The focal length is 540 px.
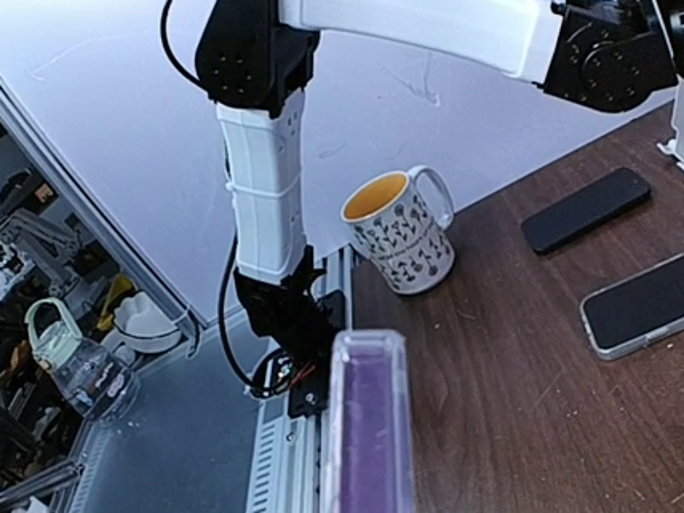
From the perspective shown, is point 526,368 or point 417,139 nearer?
point 526,368

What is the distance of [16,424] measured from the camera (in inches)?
118.82

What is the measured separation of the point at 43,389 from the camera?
10.659ft

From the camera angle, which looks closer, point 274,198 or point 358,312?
point 274,198

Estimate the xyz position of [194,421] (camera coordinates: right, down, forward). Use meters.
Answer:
(-0.197, 0.214, 0.677)

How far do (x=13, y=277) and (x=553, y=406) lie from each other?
411.7 centimetres

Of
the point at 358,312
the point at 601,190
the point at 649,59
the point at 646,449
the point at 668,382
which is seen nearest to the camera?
the point at 649,59

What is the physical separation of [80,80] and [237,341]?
0.439m

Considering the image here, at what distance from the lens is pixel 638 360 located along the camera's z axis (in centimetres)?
37.8

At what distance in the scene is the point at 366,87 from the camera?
0.699 meters

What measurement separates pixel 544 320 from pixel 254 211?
281 millimetres

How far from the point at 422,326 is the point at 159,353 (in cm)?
52.1

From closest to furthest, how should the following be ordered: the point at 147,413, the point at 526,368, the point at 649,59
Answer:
the point at 649,59 → the point at 526,368 → the point at 147,413

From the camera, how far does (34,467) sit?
290.4 cm

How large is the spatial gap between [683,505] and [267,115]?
0.399 m

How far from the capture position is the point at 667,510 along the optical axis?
27.5 centimetres

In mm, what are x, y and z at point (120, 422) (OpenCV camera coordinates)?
(-362, 263, 803)

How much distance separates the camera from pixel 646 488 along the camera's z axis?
0.296 m

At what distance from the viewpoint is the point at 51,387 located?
128.81 inches

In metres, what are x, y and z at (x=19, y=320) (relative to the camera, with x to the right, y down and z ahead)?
(-2.328, 0.423, 3.435)

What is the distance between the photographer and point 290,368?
64.2 centimetres

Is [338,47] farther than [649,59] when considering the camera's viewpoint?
Yes

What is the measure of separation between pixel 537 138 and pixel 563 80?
0.430m
